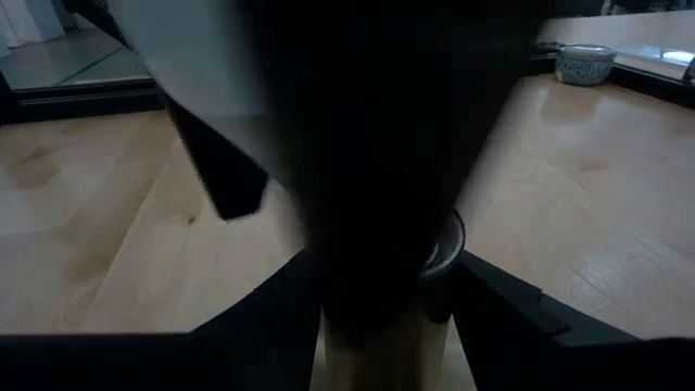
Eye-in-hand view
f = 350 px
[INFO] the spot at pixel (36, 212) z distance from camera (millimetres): 244
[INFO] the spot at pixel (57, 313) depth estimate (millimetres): 171
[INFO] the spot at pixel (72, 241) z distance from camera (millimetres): 217
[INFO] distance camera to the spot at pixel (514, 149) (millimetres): 299
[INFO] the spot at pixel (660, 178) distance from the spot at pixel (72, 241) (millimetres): 399
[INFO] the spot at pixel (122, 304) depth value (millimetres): 174
